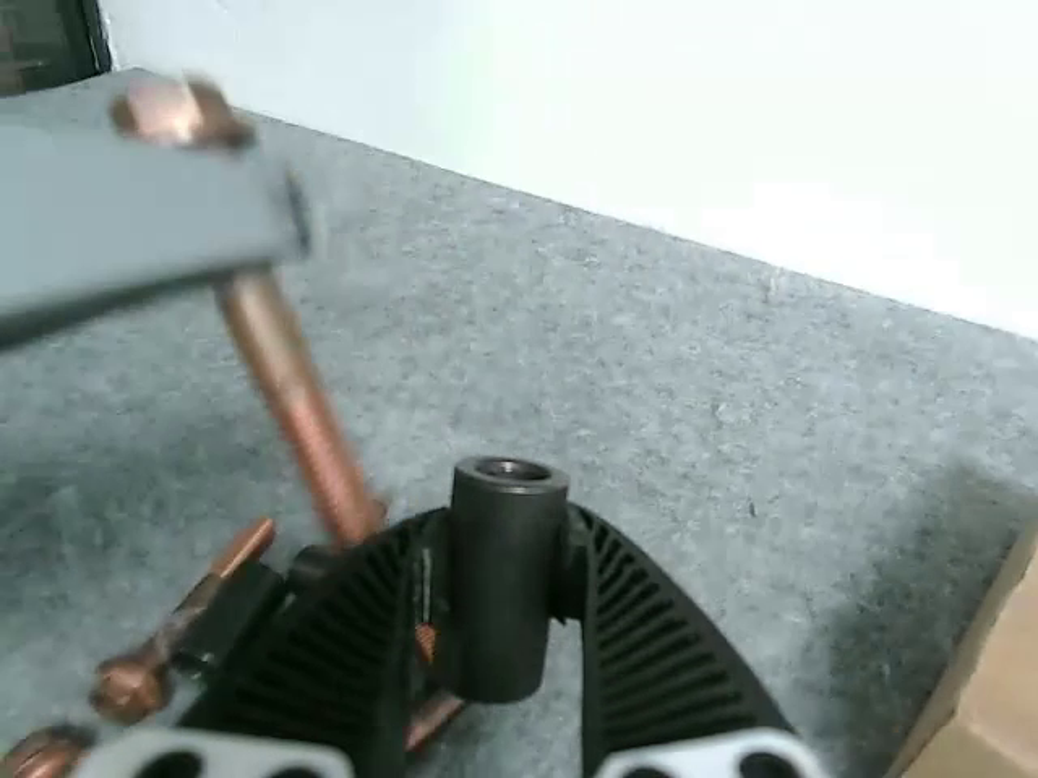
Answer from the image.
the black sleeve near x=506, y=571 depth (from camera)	12 centimeters
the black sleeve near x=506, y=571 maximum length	4 centimeters
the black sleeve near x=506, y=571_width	2 centimeters
